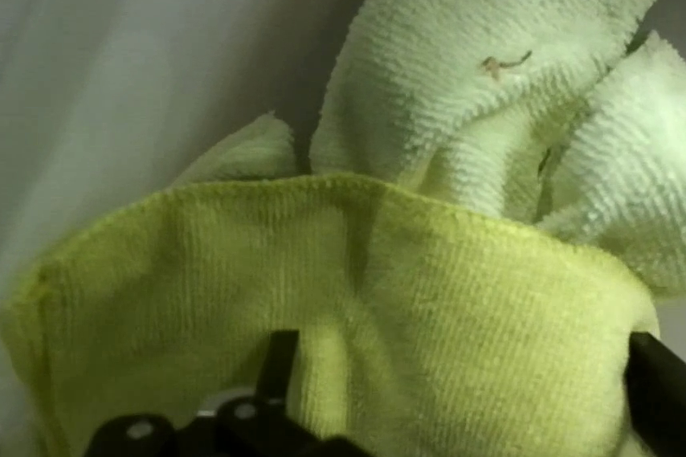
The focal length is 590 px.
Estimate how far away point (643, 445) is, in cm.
14.4
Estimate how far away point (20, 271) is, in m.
0.150
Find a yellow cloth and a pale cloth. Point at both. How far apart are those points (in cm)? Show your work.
Yellow cloth: pixel (458, 283), depth ≈ 13.1 cm
Pale cloth: pixel (475, 99), depth ≈ 14.1 cm
Gap in the image plane ≈ 4.4 cm
Depth gap = 14.1 - 13.1 = 1.0 cm
Total distance = √(gap in the image plane² + depth gap²) = √(4.4² + 1.0²) = 4.5 cm
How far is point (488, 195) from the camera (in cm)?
13.8
